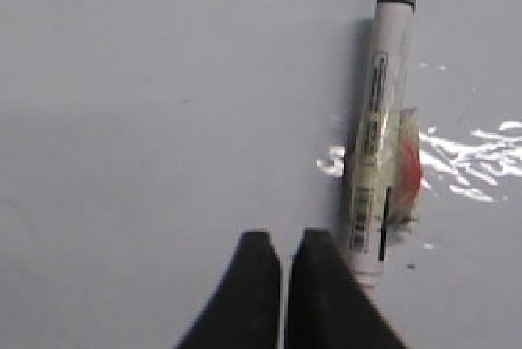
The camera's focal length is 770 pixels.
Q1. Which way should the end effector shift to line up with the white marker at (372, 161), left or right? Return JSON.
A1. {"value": "right"}

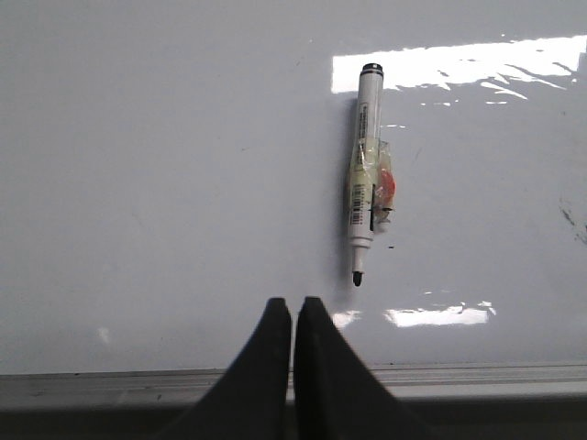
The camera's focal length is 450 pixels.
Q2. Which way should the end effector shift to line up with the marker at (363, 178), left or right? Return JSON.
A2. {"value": "right"}

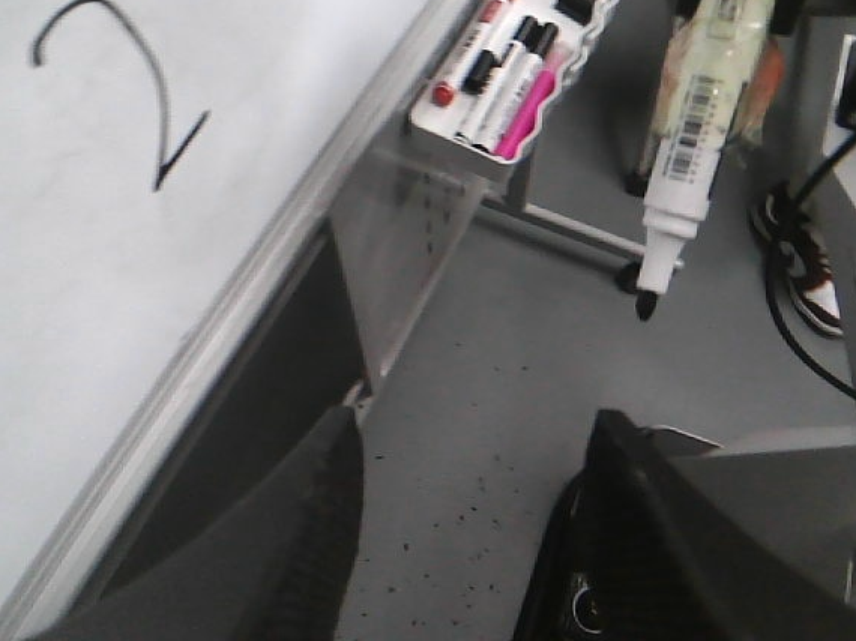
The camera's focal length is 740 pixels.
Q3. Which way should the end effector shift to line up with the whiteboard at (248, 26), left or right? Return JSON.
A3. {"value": "left"}

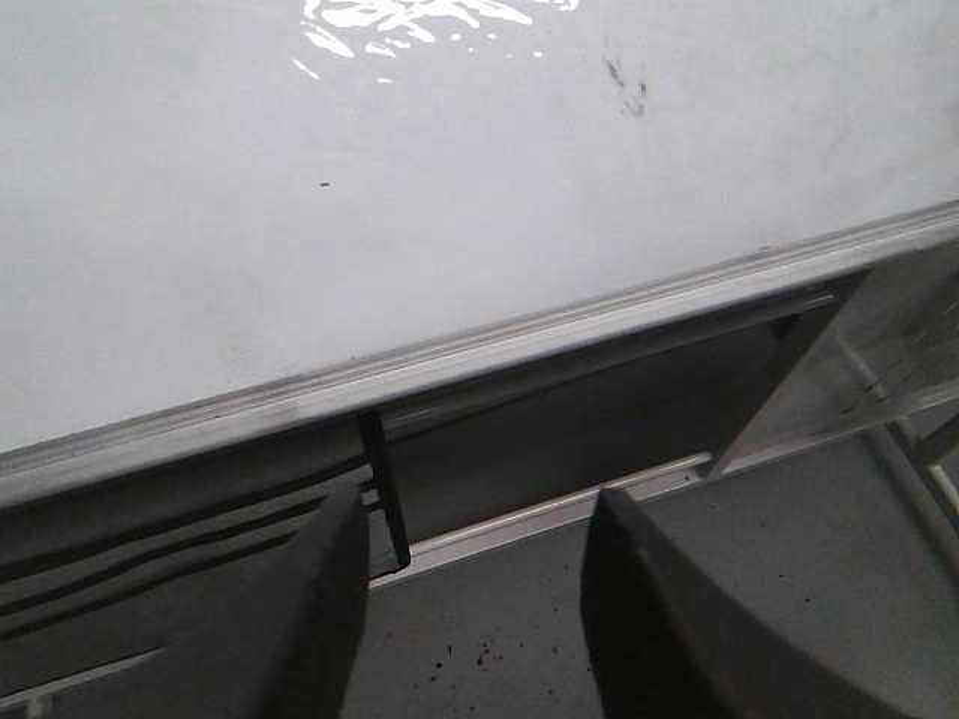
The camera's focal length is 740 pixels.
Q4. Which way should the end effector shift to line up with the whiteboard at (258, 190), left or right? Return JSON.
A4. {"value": "left"}

